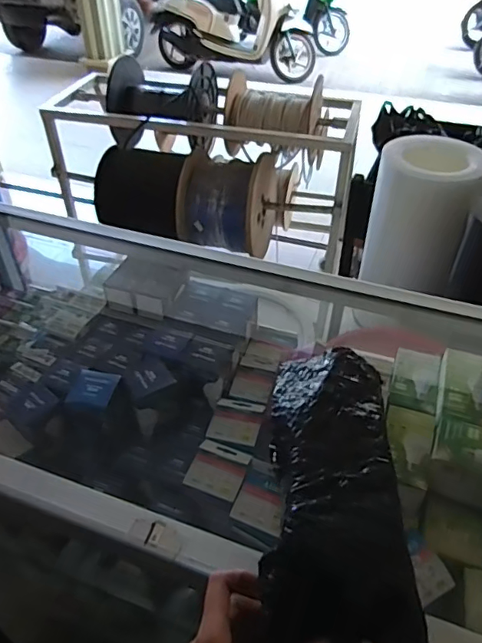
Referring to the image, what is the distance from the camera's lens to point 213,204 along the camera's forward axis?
63.28 inches

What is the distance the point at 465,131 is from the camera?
76.97 inches

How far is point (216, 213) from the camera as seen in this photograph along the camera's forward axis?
159.9 cm

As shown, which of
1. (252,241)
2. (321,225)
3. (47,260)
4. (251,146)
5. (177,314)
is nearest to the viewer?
(177,314)

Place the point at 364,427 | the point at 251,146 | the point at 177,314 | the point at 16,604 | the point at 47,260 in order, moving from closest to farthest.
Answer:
the point at 364,427 < the point at 177,314 < the point at 47,260 < the point at 16,604 < the point at 251,146

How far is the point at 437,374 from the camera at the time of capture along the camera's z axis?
642 mm

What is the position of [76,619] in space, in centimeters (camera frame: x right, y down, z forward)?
(-41.5, 75.1, 128.0)

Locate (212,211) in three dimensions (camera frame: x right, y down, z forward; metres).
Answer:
(-0.091, -0.348, 1.607)

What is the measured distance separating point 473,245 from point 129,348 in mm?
664

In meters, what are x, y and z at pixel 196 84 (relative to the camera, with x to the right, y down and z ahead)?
(-0.149, -0.787, 1.690)

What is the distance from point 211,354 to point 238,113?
1.27 m

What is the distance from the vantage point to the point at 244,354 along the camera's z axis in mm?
703

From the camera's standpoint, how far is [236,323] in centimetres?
67.6

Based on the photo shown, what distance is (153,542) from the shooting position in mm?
390

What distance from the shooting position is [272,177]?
1.73m

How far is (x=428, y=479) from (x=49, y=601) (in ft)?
3.74

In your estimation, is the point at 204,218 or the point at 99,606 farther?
the point at 204,218

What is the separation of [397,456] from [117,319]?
39.9 centimetres

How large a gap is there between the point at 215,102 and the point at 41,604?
1708 millimetres

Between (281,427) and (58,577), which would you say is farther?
(58,577)

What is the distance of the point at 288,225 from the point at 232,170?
3.043 ft

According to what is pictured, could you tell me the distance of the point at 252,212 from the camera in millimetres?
1577

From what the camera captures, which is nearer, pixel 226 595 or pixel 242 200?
pixel 226 595
